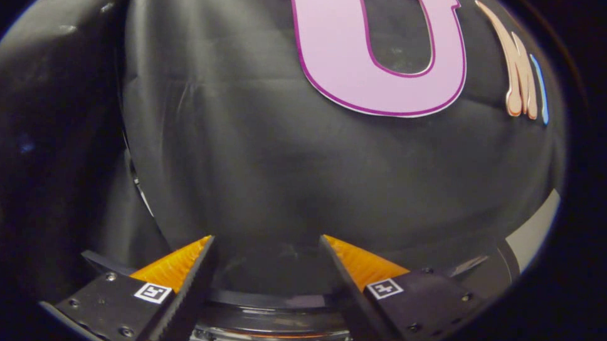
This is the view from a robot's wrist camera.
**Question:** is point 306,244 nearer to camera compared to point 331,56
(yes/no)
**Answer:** No

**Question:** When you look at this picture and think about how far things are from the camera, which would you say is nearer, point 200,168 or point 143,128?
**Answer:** Point 143,128

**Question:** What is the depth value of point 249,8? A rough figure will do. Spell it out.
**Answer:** Twenty centimetres

